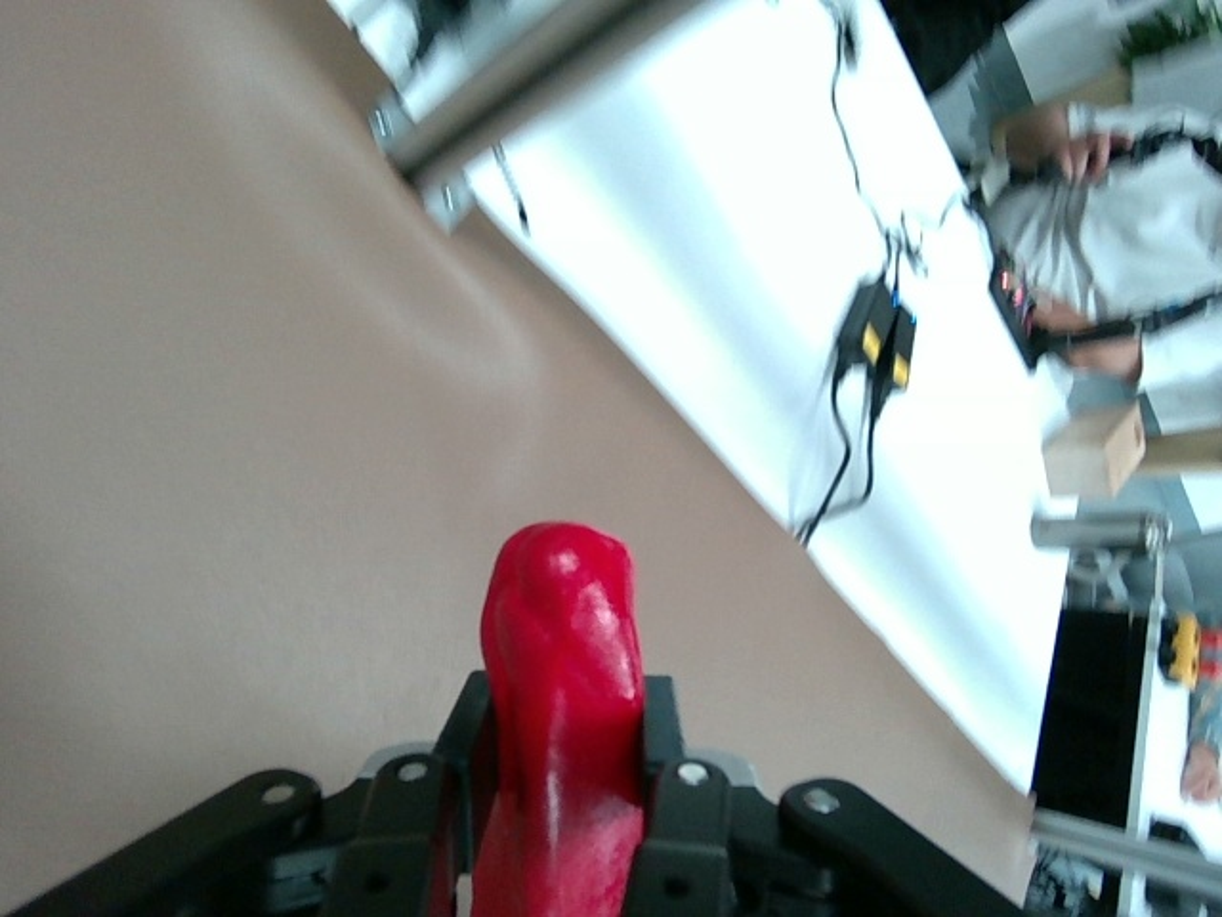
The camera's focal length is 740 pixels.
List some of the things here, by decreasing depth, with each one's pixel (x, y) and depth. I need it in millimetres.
1. wooden block: [1095, 453]; 1189 mm
2. black power adapter: [898, 352]; 879 mm
3. black power adapter: [863, 335]; 833 mm

